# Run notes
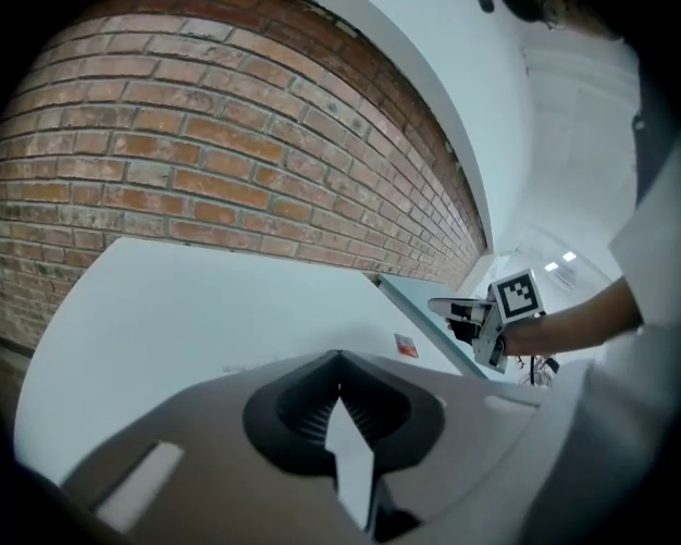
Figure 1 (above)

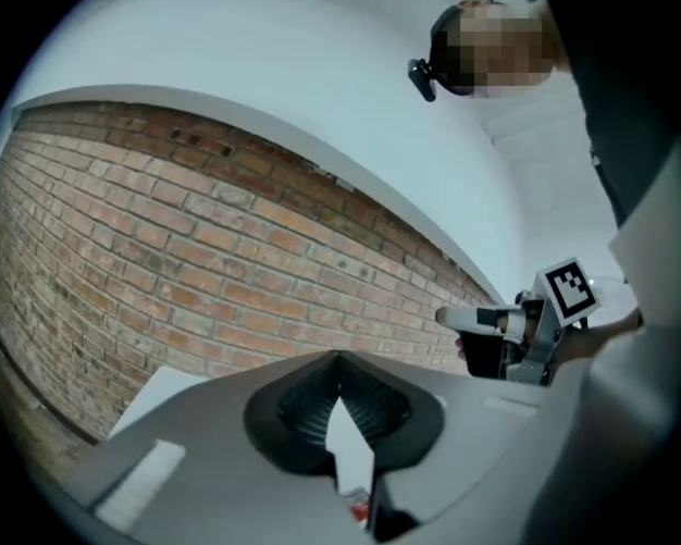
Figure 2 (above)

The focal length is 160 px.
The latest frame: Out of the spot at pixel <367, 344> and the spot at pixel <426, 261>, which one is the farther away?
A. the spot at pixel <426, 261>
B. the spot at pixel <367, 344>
A
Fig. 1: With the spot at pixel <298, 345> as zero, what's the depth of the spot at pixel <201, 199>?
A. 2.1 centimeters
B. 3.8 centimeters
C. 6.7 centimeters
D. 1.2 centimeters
B
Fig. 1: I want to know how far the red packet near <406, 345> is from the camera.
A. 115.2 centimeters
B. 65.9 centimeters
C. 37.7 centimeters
C
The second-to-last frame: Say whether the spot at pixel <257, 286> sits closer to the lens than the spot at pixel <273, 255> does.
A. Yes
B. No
A
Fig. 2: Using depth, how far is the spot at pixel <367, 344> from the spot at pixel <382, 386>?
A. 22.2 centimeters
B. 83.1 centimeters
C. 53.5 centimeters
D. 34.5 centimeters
C
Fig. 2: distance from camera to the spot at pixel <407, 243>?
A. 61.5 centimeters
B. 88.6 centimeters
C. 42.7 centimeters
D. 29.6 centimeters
A
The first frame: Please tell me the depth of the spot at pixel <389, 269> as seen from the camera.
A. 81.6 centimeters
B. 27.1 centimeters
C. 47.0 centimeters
A
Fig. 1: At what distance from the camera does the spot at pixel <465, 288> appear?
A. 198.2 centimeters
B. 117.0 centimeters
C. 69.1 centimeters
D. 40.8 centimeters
A
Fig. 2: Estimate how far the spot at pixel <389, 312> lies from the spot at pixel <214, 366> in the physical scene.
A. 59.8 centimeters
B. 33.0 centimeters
A
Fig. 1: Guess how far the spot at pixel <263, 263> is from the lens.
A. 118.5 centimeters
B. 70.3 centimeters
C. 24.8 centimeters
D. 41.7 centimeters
D
